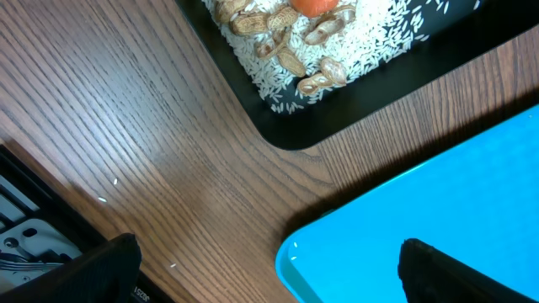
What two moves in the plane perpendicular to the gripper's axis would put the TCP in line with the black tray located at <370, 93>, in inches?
right 2.6 inches and up 1.1 inches
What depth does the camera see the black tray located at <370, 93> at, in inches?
7.0 inches
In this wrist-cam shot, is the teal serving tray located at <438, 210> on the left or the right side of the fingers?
right
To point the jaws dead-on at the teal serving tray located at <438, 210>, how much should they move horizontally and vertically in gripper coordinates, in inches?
right 6.3 inches and down 3.6 inches
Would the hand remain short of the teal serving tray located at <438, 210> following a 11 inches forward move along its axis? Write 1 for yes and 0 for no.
0
